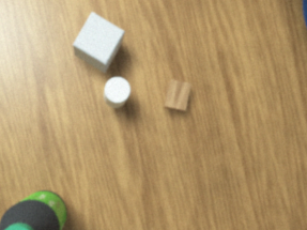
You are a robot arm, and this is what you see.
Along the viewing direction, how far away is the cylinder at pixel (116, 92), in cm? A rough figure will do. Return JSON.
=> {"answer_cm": 43}
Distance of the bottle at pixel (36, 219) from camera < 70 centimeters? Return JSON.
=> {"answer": true}
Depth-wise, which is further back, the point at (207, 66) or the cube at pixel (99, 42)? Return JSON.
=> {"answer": "point at (207, 66)"}
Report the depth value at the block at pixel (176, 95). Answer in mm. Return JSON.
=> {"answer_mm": 472}
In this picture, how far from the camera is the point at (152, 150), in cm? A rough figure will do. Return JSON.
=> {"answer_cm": 47}
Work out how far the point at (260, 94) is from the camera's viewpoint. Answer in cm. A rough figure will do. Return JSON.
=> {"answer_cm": 51}
